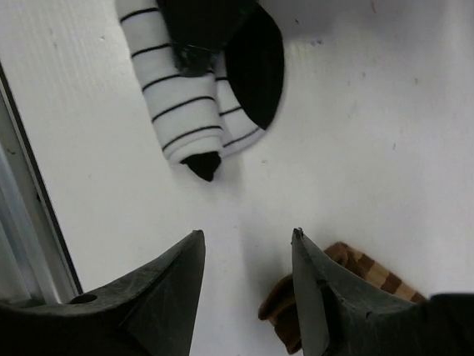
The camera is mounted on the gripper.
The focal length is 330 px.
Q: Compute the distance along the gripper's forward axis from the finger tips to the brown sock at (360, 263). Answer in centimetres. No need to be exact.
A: It's 2 centimetres.
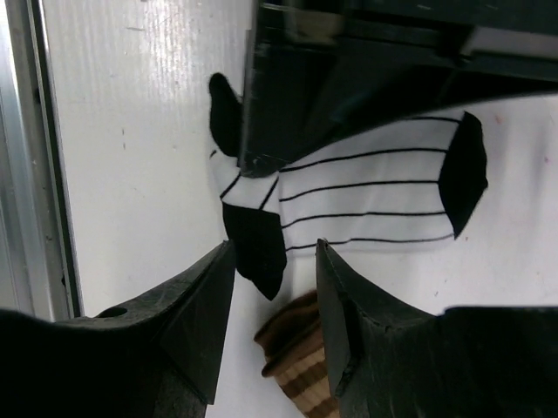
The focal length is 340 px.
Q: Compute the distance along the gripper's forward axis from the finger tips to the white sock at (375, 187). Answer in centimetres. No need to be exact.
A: It's 6 centimetres.
